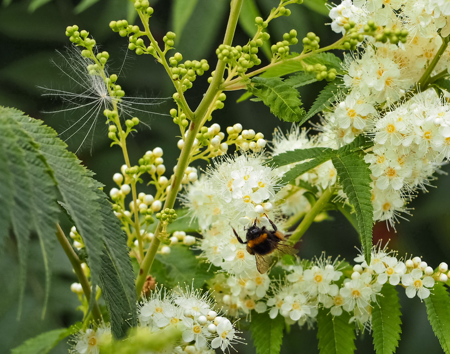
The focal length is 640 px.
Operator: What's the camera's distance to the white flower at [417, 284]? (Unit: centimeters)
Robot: 17.7
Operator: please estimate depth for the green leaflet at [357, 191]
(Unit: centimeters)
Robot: 16.2
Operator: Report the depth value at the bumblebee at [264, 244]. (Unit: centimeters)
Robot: 18.6
